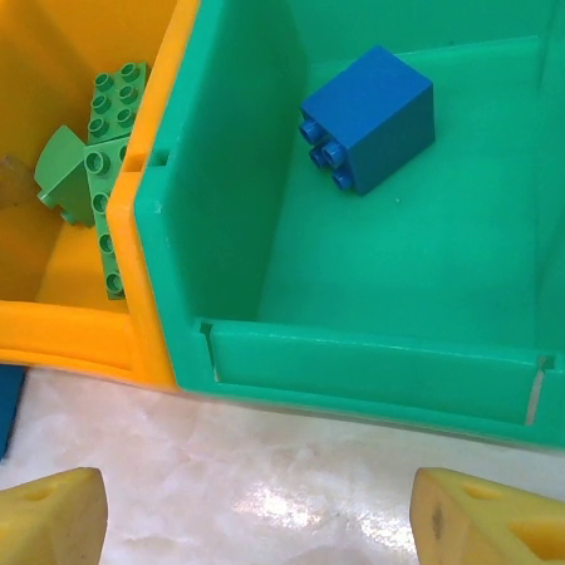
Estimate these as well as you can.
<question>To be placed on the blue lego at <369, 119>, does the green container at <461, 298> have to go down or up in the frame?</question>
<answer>up</answer>
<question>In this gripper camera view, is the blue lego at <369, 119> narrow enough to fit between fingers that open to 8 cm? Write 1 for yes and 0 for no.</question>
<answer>1</answer>
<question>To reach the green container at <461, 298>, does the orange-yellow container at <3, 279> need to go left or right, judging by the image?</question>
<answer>right</answer>
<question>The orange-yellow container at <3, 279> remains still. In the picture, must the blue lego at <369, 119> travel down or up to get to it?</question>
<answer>down</answer>
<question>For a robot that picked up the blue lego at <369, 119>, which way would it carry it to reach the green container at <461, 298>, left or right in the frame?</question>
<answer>right</answer>
